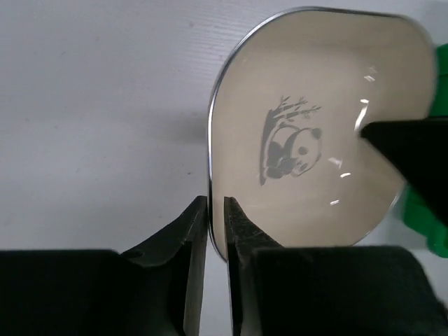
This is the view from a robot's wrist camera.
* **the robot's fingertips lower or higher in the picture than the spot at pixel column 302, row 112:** lower
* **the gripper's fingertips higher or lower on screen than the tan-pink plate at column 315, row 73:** lower
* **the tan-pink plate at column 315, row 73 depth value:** 167 millimetres
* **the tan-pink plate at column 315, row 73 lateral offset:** 61 millimetres to the right
